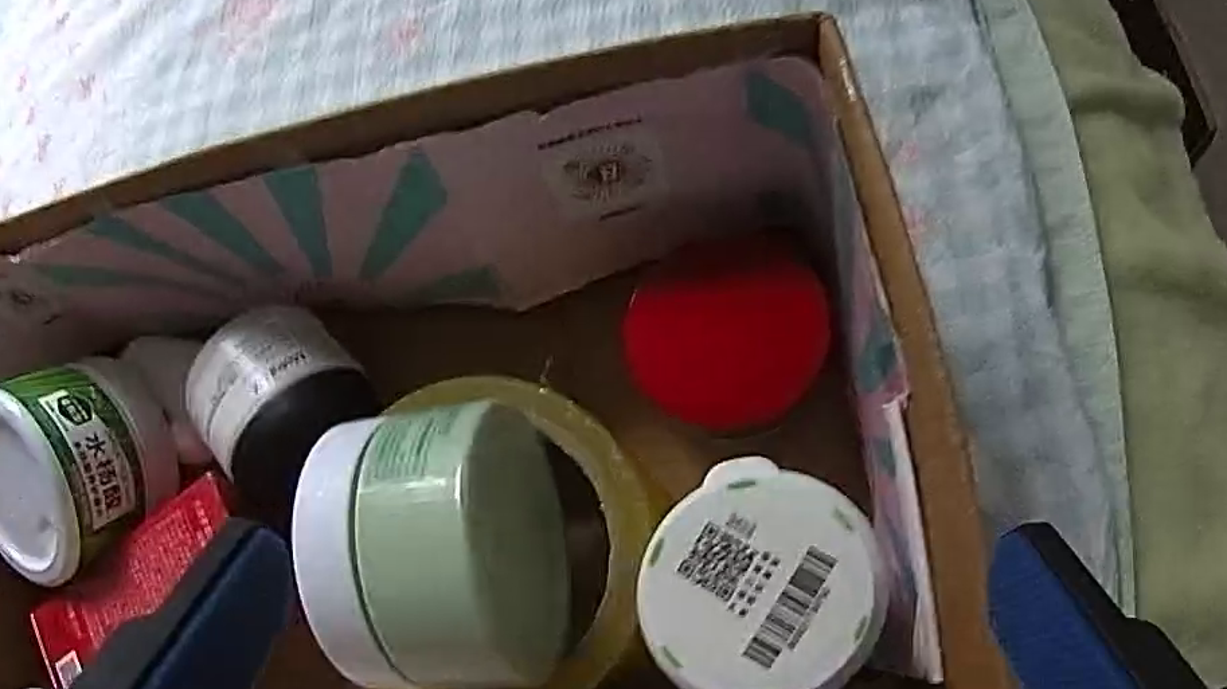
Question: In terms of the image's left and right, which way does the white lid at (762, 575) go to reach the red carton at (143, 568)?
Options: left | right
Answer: left

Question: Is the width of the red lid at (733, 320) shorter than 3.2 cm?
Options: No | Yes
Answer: No

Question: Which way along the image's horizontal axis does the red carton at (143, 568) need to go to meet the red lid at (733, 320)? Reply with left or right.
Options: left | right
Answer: right

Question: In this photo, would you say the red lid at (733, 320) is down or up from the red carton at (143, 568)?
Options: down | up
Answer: up

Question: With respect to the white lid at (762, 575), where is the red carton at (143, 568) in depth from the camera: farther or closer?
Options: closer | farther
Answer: farther

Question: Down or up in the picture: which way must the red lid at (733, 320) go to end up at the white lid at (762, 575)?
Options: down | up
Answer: down

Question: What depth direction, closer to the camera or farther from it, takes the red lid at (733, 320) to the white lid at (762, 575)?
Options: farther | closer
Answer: closer

